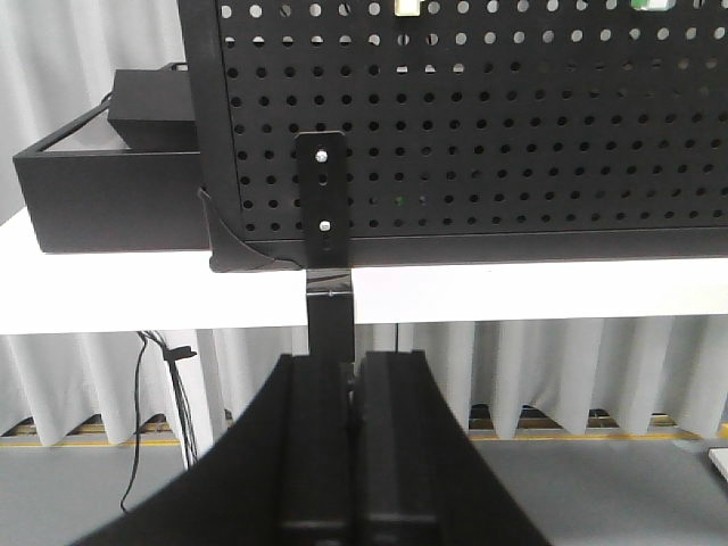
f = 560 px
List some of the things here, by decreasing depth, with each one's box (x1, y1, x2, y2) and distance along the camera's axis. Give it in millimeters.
1. white curtain: [0, 316, 728, 446]; 1292 mm
2. white curtain: [0, 0, 184, 224]; 1038 mm
3. black box: [14, 102, 208, 253]; 381 mm
4. black box: [108, 64, 199, 151]; 375 mm
5. black metal bracket: [296, 132, 354, 363]; 336 mm
6. black perforated panel: [220, 0, 728, 239]; 331 mm

